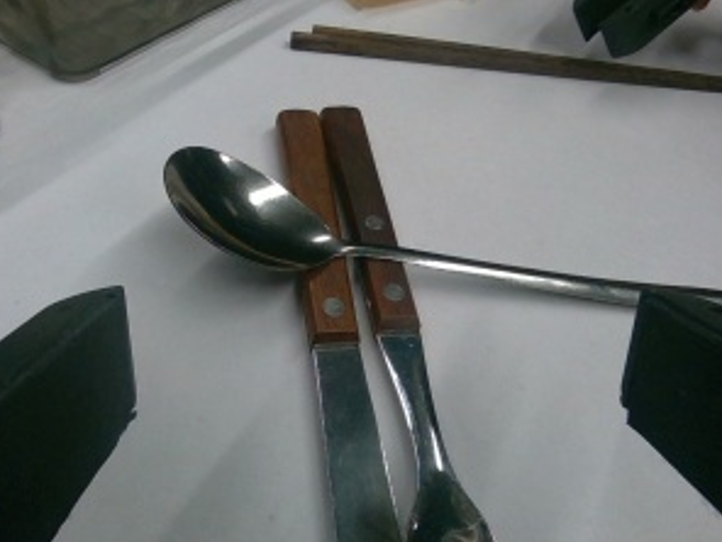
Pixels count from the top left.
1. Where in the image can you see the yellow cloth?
not visible
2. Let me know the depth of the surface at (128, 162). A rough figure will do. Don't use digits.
one hundred seventy-eight millimetres
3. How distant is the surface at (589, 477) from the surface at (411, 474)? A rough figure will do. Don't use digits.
forty-eight millimetres
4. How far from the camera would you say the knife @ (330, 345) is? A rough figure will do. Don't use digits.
one hundred forty-one millimetres
